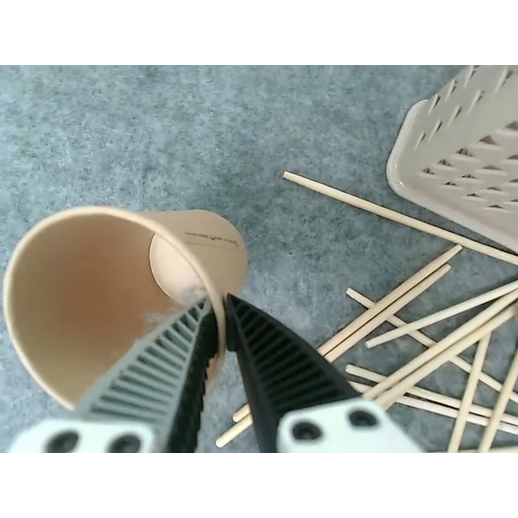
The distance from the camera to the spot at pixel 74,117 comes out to 22.9 centimetres.
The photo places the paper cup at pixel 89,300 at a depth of 16.4 centimetres.
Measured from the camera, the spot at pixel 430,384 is 24.6 centimetres away.
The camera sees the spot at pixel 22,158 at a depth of 22.6 centimetres.
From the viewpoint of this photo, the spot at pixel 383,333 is 24.4 centimetres away.
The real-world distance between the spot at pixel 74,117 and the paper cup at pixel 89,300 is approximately 13.1 centimetres.
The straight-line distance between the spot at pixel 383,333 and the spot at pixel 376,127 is 13.8 centimetres.
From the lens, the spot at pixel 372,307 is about 23.9 centimetres away.
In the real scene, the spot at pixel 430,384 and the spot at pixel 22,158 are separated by 29.9 centimetres, point to point.
